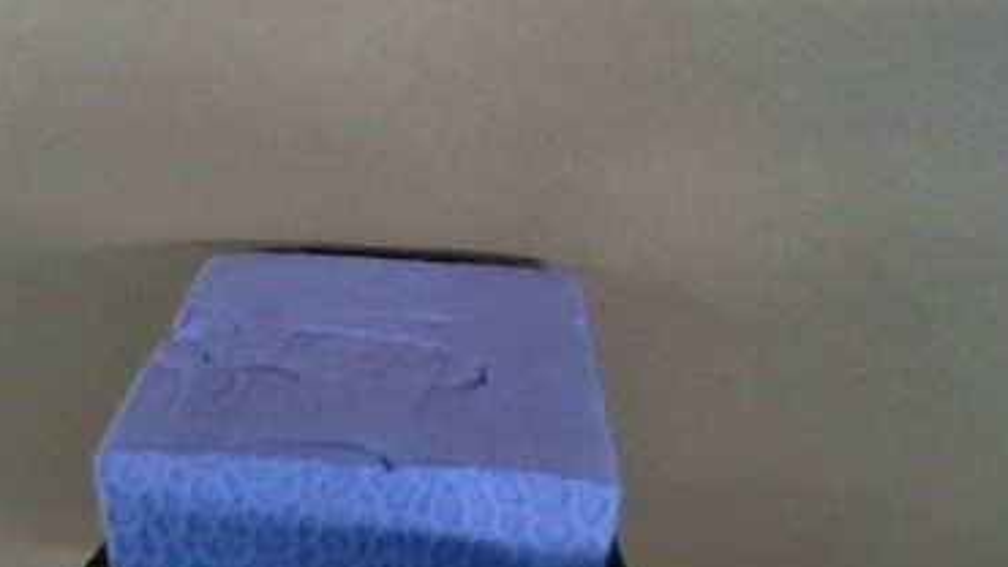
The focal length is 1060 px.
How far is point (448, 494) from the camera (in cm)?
11.7
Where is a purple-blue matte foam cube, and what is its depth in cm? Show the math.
Location: (360, 470)
Edge pixels: (107, 528), (614, 528)
Apparent size = 614 − 107 = 507 px
True size ≈ 5.7 cm
Distance = focal length × true size / apparent size = 1060 × 5.7 / 507 = 11.9 cm
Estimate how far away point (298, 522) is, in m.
0.118
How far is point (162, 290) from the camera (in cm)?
18.0
